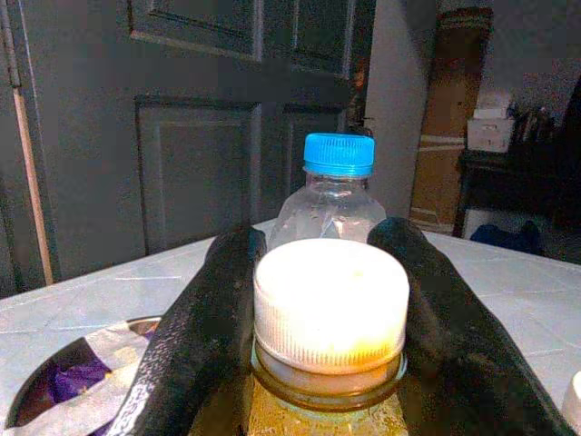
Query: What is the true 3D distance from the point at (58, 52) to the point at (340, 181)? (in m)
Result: Approximately 0.434m
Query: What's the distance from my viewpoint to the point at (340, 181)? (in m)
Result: Approximately 0.115m
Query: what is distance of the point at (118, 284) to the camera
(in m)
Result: Approximately 0.462m
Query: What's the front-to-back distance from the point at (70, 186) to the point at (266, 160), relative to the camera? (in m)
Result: Approximately 0.278m
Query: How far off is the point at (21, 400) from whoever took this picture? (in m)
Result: Approximately 0.247m
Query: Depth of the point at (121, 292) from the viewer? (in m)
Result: Approximately 0.444m
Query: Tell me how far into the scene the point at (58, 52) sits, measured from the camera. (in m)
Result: Approximately 0.407m
